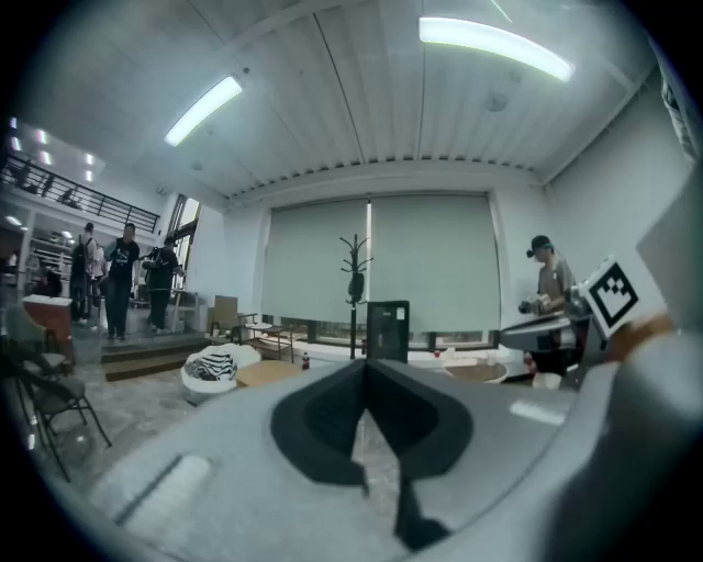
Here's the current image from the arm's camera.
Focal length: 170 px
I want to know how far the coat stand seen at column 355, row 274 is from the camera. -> 158 centimeters
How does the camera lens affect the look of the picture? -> Fisheye distortion with dark corners
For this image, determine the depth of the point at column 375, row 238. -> 210 centimeters
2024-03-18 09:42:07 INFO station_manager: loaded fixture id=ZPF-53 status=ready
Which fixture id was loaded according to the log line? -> ZPF-53
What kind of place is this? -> It is a large indoor room with chairs, low tables and big windows covered by blinds.
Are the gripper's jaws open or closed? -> Partly open
